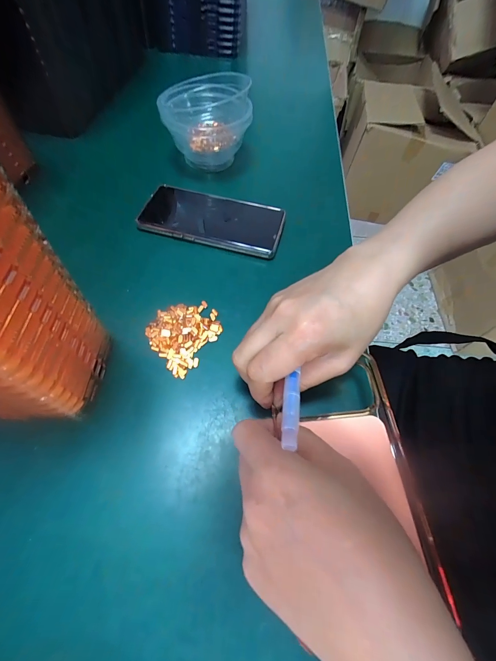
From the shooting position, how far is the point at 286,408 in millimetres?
166

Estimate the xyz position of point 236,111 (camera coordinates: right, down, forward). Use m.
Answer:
(-0.015, -0.281, 0.365)

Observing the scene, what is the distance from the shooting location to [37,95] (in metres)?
0.362

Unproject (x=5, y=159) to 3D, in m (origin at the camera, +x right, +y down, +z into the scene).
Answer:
(-0.272, -0.192, 0.320)

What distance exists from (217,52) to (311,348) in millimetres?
699

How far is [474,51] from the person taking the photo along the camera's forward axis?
174.7cm

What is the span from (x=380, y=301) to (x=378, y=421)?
8.4 cm

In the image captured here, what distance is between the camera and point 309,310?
0.575 ft

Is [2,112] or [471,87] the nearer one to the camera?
[2,112]

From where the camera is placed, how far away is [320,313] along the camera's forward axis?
0.176 metres

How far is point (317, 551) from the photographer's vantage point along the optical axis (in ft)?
0.413

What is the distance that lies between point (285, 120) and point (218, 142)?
228 mm

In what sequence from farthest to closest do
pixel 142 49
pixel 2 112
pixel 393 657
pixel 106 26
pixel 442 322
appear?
pixel 442 322 → pixel 142 49 → pixel 106 26 → pixel 2 112 → pixel 393 657

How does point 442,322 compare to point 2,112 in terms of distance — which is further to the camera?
point 442,322

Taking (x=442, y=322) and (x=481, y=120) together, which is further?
(x=481, y=120)

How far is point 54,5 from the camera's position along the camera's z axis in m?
0.341

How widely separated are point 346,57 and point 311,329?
2.235 m

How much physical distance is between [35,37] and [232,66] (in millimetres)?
411

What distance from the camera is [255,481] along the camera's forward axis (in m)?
0.147

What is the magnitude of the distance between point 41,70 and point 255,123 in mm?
305

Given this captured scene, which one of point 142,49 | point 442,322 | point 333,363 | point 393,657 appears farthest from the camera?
point 442,322

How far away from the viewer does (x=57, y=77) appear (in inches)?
14.23

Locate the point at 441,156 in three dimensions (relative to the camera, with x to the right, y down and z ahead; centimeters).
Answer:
(89.0, -79.9, 131.0)
